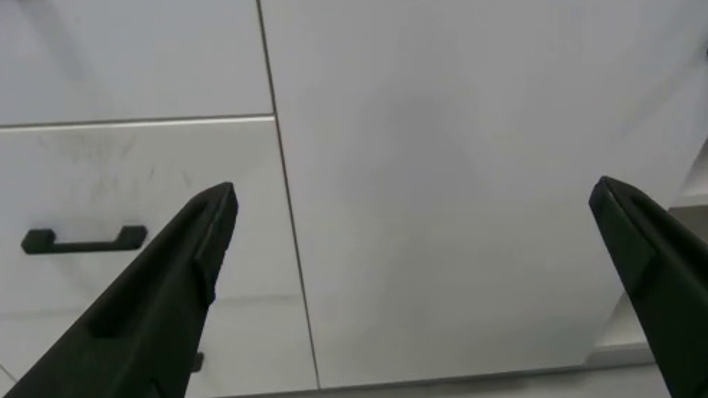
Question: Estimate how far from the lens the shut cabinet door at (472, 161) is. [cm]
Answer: The depth is 43.6 centimetres.

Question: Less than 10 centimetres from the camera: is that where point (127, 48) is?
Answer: No

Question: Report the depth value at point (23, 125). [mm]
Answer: About 397 millimetres from the camera.

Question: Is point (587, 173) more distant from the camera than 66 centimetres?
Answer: No

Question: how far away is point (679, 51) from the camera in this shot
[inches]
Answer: Estimated at 14.9 inches.

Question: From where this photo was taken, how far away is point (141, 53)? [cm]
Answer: Looks like 36.2 centimetres.

